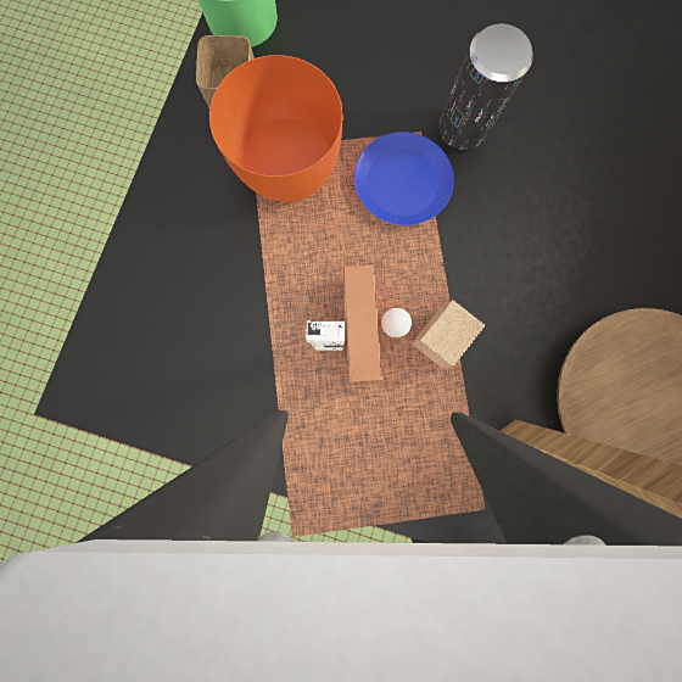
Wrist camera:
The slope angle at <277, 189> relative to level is 84°.
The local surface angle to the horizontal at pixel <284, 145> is 0°.
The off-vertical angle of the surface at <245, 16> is 2°.
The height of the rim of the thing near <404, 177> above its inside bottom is 9 millimeters.
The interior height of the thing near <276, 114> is 75 millimeters.
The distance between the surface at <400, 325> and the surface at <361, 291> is 66 millimeters.
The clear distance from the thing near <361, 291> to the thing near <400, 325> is 10 millimeters.
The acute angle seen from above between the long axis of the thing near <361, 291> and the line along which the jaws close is 86°.
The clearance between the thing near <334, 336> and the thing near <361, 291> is 6 millimeters.
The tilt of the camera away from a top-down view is 6°.
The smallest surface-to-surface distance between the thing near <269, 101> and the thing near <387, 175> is 31 millimeters.
